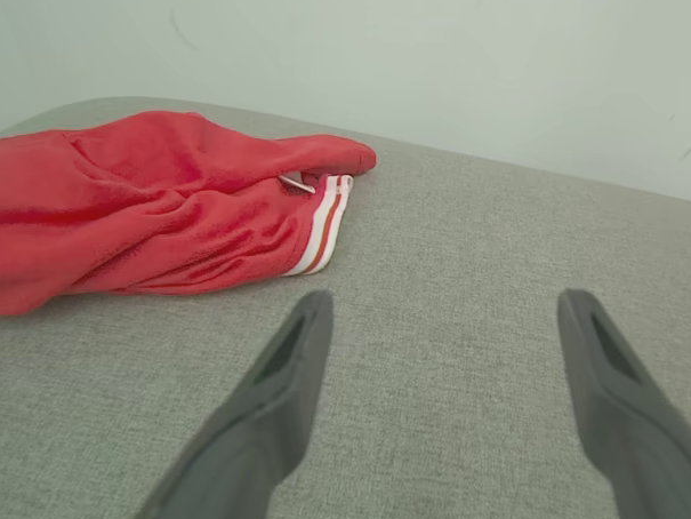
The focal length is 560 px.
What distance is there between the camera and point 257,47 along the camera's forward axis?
2.125 feet

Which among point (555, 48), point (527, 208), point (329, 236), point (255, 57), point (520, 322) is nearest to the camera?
point (520, 322)

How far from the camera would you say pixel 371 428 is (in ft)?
0.724

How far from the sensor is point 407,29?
1.979ft

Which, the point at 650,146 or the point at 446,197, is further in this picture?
the point at 650,146

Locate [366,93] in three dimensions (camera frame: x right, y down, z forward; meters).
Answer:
(0.026, -0.191, 0.647)

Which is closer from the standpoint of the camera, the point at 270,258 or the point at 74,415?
the point at 74,415

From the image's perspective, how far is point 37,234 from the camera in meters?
0.248

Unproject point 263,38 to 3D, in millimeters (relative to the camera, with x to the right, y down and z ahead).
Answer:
(-87, -244, 641)

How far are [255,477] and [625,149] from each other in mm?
655

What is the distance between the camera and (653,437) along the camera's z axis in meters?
0.067

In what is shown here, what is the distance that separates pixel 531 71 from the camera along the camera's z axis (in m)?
0.595

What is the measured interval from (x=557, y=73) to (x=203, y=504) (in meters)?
0.625

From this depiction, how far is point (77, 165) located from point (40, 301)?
0.062m

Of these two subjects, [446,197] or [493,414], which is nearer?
[493,414]

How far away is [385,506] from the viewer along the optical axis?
196 millimetres

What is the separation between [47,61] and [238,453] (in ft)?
2.486

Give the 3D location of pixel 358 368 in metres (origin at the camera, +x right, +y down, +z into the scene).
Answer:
(0.006, 0.048, 0.245)

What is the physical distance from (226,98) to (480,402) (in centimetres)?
55.3

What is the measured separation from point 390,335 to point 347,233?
90 millimetres

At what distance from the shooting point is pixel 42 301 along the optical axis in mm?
249

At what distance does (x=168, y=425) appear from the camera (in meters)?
0.221

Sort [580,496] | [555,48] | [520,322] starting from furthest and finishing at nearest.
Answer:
[555,48] > [520,322] > [580,496]
